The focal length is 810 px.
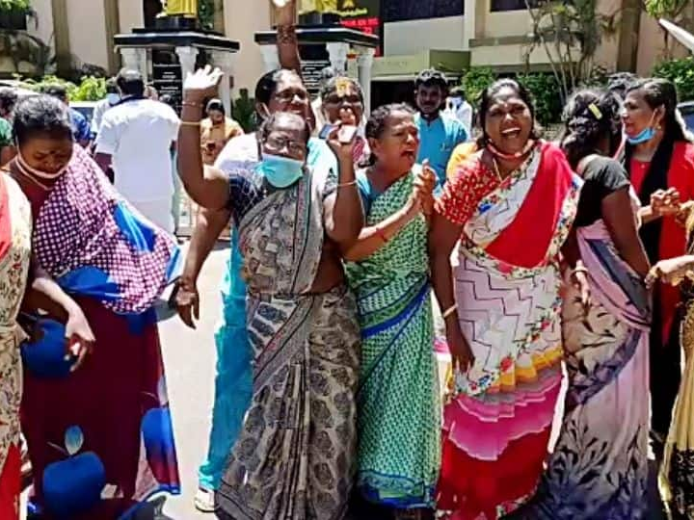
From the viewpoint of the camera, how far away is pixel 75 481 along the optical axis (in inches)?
113

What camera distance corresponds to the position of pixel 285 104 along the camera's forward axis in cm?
313

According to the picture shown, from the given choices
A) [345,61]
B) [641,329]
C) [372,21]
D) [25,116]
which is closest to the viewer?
[25,116]

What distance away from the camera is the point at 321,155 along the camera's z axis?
110 inches

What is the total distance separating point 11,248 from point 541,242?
5.41 ft

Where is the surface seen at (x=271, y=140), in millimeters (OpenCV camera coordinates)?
(-243, -385, 2600)

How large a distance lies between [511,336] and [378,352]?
47 centimetres

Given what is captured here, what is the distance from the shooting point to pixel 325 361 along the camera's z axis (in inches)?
108

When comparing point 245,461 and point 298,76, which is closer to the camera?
point 245,461

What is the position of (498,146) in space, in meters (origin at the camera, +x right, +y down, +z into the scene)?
(0.51, -0.38, 2.72)

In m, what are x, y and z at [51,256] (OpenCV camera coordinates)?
(-0.94, -0.01, 2.57)

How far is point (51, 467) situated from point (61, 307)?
84 centimetres

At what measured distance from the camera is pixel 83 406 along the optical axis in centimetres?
284

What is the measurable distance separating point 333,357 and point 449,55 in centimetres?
2203

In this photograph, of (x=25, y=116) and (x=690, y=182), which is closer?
(x=25, y=116)

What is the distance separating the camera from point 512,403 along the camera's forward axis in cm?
285

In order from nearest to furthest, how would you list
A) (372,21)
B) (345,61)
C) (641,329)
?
(641,329), (345,61), (372,21)

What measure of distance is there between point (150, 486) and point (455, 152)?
5.55 ft

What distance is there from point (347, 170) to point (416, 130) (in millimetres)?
372

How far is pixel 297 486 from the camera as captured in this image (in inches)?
109

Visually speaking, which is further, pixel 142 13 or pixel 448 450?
pixel 142 13

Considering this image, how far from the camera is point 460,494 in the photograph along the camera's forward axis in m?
2.91

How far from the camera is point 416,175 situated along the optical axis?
269 centimetres
